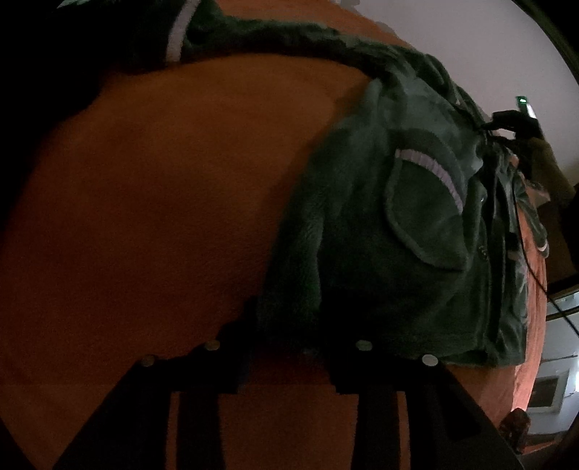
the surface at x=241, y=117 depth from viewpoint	16 cm
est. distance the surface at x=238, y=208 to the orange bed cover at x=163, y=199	5 cm
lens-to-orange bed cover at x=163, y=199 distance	13 cm
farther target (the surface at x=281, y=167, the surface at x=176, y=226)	The surface at x=281, y=167
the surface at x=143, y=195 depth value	13 cm
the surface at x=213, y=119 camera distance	16 cm
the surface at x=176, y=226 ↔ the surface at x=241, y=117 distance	10 cm
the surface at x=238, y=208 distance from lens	14 cm
